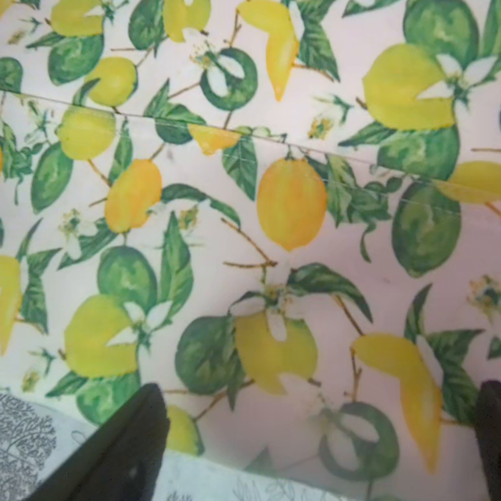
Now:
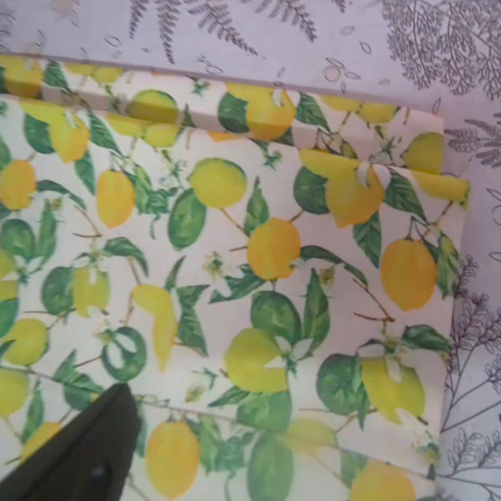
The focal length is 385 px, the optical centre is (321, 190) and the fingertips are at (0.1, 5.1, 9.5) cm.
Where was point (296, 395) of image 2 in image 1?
[467, 132]
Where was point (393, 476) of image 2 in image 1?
out of view
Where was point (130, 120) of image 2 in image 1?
out of view
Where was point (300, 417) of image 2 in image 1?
[473, 160]
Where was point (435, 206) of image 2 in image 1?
out of view
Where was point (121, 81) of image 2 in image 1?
out of view
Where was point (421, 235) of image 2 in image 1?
out of view
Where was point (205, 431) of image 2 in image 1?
[334, 174]
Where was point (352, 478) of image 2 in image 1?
out of view
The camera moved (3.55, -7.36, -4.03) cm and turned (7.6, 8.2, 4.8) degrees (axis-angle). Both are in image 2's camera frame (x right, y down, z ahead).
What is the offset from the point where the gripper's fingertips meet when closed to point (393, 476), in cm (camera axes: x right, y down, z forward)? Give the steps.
Match in image 1: out of view, so can't triangulate
Estimated depth: about 13.5 cm
Right of the camera: about 2.5 cm
Down from the camera: about 9.4 cm
From the fingertips = (right, down, depth) - fingertips = (2.5, 9.4, 13.5) - (0.1, 5.1, 9.5) = (2.4, 4.3, 4.0) cm
Between the fingers? no
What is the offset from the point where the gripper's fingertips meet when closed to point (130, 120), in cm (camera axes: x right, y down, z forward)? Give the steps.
Match in image 1: out of view, so can't triangulate
Estimated depth: about 17.2 cm
Right of the camera: about -8.5 cm
Down from the camera: about -2.9 cm
From the fingertips = (right, down, depth) - fingertips = (-8.5, -2.9, 17.2) - (0.1, 5.1, 9.5) = (-8.6, -8.0, 7.7) cm
Between the fingers? no
